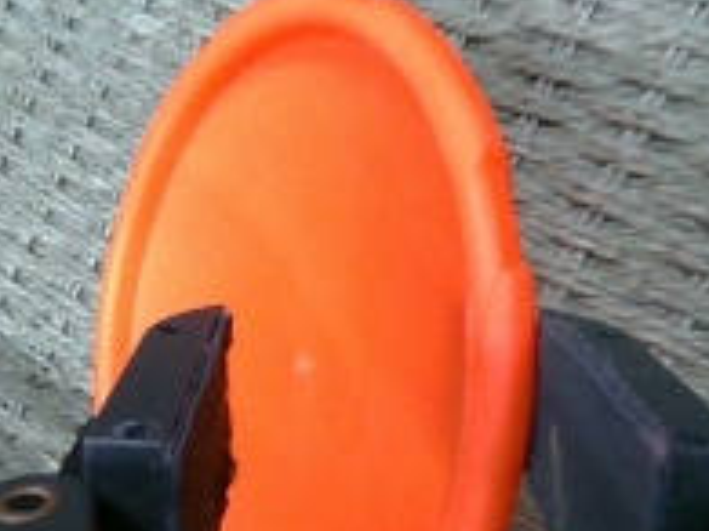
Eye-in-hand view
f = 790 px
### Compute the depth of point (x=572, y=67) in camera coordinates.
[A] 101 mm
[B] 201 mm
B

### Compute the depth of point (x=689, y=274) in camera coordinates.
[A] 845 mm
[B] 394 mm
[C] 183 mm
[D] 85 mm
C

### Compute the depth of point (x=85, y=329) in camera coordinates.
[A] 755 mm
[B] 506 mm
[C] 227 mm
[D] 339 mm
C

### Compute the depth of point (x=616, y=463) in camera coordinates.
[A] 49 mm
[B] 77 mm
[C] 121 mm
B

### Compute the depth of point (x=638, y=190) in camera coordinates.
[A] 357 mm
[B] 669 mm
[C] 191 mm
C

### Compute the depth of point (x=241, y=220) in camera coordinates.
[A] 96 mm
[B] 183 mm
B

